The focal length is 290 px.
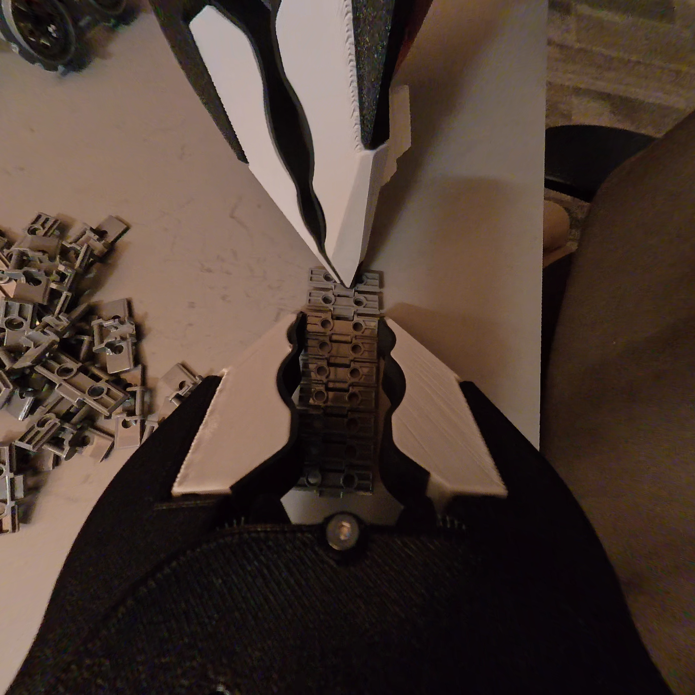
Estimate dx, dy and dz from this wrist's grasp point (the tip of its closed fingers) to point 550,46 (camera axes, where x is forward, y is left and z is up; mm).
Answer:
(1106, -876, 1287)

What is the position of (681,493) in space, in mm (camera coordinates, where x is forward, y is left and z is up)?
(105, -120, -52)

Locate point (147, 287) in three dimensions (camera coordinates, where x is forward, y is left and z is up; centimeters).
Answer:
(15.3, 10.5, 3.1)

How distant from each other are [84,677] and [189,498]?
1.02 inches

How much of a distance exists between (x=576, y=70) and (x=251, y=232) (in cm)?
185.4

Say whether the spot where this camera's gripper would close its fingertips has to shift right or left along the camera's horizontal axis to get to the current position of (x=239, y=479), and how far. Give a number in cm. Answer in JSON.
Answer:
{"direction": "left", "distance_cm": 2.4}

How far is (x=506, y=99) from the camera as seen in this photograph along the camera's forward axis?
0.655ft

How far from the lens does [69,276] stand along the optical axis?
135mm

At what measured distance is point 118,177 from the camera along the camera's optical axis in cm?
16.6

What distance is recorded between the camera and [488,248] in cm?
17.1

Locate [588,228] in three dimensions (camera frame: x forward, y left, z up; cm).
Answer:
(16.2, -13.4, 6.6)

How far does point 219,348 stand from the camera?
148 mm

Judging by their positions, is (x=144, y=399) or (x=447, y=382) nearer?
(x=447, y=382)

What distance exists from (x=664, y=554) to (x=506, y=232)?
16.1 centimetres

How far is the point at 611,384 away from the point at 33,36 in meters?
0.344

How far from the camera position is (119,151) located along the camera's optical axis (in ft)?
0.556

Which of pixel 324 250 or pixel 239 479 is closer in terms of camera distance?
pixel 239 479

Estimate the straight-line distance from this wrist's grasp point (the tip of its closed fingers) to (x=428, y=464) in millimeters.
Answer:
96

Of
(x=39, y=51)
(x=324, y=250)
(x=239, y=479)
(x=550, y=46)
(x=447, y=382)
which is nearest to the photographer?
(x=239, y=479)

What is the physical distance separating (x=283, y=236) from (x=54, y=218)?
0.396 feet

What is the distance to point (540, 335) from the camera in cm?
16.1

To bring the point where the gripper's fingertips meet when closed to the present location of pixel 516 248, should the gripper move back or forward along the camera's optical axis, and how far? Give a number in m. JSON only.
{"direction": "forward", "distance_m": 0.020}

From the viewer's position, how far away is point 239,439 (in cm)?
7.3

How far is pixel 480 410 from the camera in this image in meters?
0.083

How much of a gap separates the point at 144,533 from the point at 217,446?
0.021 metres

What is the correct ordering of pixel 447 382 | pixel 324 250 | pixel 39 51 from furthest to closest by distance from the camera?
pixel 39 51
pixel 324 250
pixel 447 382
